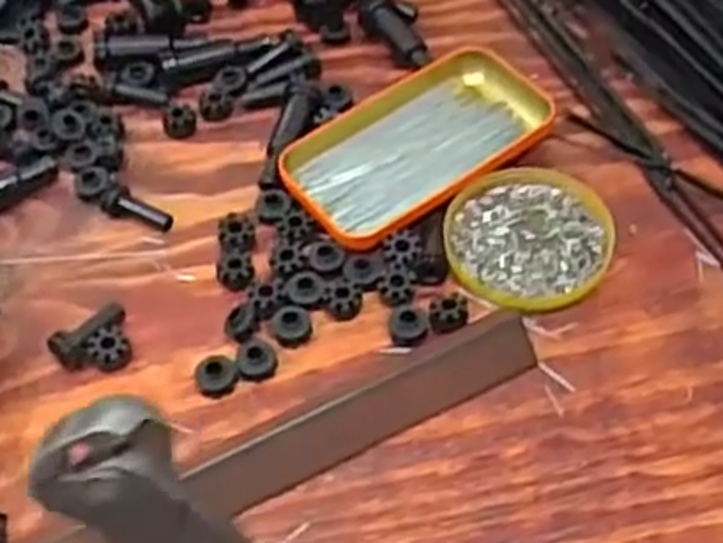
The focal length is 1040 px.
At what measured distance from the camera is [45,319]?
0.528 m

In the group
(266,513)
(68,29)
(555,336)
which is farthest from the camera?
(68,29)

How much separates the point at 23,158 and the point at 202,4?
16.0 centimetres

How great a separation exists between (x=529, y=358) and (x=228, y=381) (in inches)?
5.55

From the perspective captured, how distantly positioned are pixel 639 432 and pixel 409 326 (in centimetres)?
11.7

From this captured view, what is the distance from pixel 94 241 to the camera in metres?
0.558

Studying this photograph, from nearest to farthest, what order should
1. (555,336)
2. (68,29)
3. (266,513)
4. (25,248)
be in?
(266,513), (555,336), (25,248), (68,29)

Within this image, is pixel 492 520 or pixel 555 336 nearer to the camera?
pixel 492 520

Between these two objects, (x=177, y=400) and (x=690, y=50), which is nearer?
(x=177, y=400)

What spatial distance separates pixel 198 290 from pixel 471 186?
5.95 inches

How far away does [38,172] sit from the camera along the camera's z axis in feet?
1.898

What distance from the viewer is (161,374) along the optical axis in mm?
503

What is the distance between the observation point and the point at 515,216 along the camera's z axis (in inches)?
21.39

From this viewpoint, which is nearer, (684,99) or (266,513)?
(266,513)

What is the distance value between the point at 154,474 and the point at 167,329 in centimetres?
30.3

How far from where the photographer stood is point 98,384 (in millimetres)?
501

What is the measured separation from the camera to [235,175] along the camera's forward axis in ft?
1.860

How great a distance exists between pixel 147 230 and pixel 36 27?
191 mm

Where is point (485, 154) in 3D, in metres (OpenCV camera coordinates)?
(0.068, -0.064, 0.571)

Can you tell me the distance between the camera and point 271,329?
0.503 m

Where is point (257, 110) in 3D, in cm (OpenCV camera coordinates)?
(-6.1, -9.3, 60.7)

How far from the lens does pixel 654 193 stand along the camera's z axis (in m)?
0.551

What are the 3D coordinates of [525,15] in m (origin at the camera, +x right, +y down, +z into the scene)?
(0.103, -0.160, 0.649)
